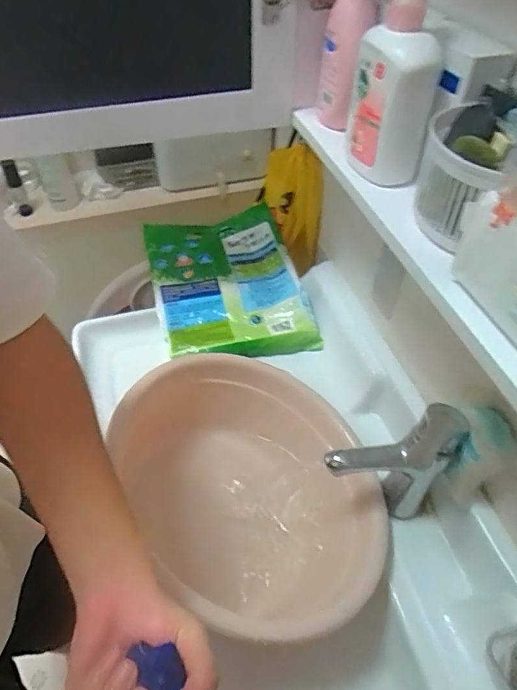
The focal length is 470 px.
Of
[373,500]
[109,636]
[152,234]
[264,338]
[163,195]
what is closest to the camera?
[109,636]

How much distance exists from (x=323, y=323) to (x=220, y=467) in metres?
0.293

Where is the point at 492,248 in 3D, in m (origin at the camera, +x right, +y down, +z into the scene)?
(0.162, -0.068, 0.344)

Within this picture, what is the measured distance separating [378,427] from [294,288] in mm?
272

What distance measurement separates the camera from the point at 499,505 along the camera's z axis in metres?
0.560

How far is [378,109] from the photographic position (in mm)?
437

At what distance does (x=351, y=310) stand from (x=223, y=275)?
237mm

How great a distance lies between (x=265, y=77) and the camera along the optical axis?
1.812 ft

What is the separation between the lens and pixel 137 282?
0.877 m

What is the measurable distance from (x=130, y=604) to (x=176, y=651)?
4.8cm

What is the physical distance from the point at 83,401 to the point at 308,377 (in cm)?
44.3

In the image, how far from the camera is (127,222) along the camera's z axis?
0.993 meters

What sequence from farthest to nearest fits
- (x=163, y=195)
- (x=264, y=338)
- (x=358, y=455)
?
(x=163, y=195)
(x=264, y=338)
(x=358, y=455)

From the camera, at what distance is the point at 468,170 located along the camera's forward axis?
36.0 centimetres

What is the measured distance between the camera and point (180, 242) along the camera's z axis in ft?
2.978

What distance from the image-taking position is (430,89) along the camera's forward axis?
418mm

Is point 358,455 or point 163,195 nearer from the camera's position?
point 358,455

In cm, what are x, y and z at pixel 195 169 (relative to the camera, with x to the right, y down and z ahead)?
(-14.0, -38.1, 100.1)

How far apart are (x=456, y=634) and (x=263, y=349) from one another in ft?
1.451

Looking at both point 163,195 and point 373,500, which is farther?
point 163,195

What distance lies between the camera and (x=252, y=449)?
0.747m

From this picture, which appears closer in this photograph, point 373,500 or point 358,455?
point 358,455

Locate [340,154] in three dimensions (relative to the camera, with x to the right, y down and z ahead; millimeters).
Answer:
(90, -212, 527)
